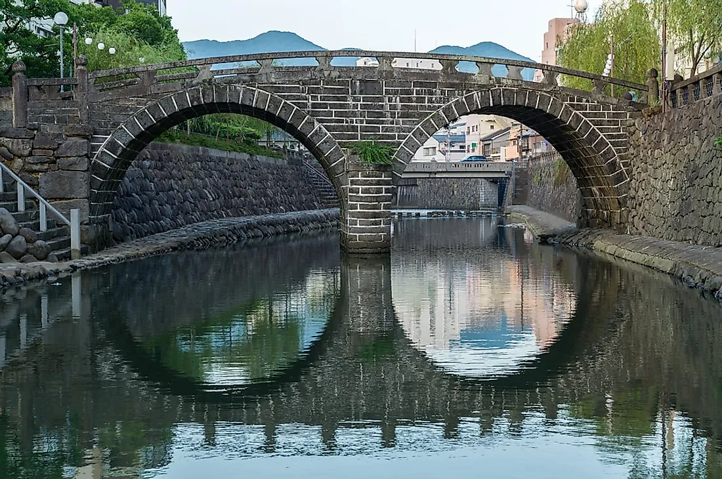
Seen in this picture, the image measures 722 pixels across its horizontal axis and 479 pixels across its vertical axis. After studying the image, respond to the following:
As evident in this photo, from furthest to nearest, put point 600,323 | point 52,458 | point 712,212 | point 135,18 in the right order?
point 135,18 > point 712,212 > point 600,323 > point 52,458

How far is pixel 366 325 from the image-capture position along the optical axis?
50.9ft

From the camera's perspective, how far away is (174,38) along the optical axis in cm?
7600

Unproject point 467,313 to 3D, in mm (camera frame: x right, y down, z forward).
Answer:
(1836, 1271, 16609)

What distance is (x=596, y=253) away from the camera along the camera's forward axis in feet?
101

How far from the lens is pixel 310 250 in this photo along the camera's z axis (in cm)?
3394

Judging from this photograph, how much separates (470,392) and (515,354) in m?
2.48

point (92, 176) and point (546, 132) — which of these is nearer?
point (92, 176)

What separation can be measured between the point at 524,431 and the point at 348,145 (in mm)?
21820

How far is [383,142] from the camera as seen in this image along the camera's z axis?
30266 mm

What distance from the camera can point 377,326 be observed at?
1542cm

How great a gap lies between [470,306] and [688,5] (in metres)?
23.4

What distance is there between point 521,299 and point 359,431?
10515mm

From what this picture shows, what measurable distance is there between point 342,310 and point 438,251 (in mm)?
16322

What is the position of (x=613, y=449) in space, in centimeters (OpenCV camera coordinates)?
(212, 176, 809)

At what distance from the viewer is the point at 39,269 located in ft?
72.3

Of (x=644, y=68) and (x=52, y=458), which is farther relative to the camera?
(x=644, y=68)

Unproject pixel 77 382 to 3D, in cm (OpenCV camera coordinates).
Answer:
(-319, 161, 1085)

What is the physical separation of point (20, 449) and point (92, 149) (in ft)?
71.8

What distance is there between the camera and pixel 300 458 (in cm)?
789

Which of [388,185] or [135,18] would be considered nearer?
[388,185]

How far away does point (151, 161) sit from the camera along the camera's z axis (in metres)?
39.9

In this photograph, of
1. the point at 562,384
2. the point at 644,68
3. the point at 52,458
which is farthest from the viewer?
the point at 644,68
